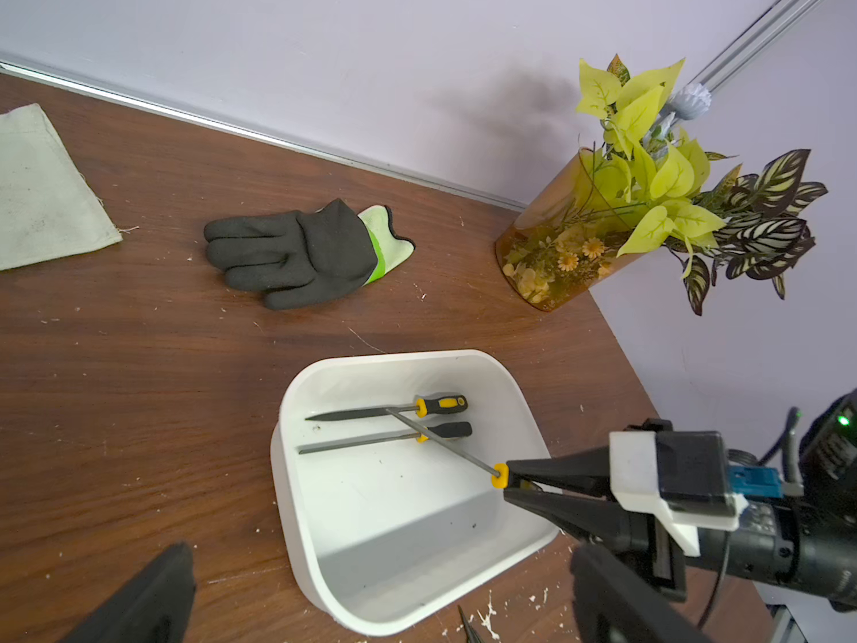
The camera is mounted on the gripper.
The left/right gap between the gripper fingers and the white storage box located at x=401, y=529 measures 0.020m to the right.
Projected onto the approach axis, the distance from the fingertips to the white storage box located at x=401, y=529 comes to 0.153m.
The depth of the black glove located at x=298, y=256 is 0.374m.
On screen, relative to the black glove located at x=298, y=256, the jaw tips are lower.
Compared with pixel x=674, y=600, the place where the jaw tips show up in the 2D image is higher.
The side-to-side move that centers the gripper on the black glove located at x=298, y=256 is 0.076m to the left.
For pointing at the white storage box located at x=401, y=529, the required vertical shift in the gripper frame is down.
